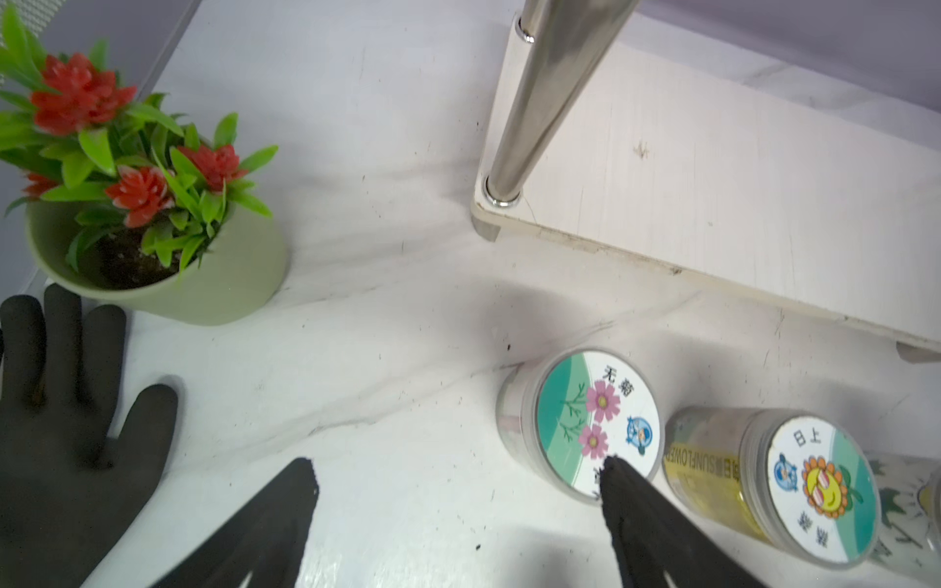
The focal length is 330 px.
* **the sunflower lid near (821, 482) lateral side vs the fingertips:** right
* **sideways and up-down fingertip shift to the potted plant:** 16 centimeters left, 4 centimeters up
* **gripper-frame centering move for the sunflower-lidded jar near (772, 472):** 19 centimeters right, 9 centimeters down
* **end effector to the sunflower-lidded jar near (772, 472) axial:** 7 centimeters
